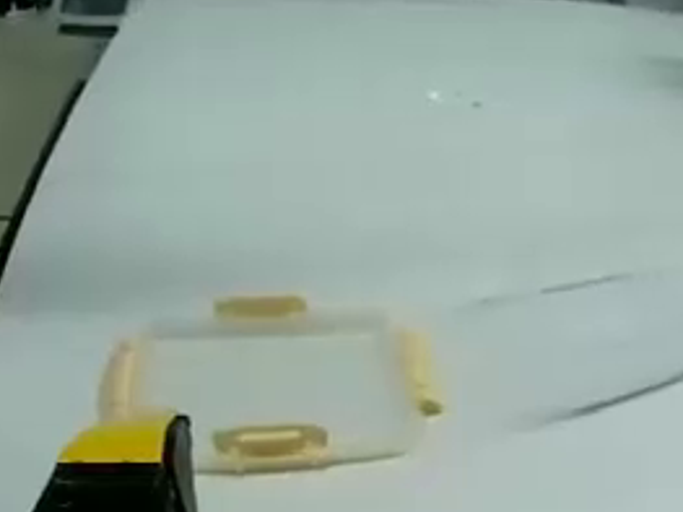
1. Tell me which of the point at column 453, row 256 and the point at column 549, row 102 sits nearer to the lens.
The point at column 453, row 256.
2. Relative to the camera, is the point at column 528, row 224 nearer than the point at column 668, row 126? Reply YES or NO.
YES.
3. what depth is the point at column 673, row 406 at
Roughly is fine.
About 12in.
